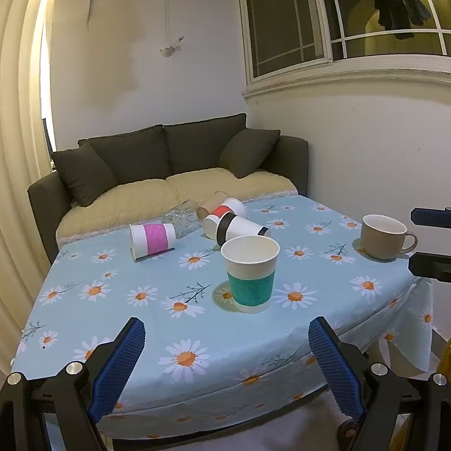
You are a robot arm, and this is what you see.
Q: To find the teal-banded paper cup at [251, 256] in the image after spotting the beige mug at [384, 235], should I look left or right?
A: right
B: left
A: B
Q: Suppose something hits the teal-banded paper cup at [251, 256] on the side opposite the beige mug at [384, 235]. Does the teal-banded paper cup at [251, 256] move right or left in the image?
A: right
B: left
A: A
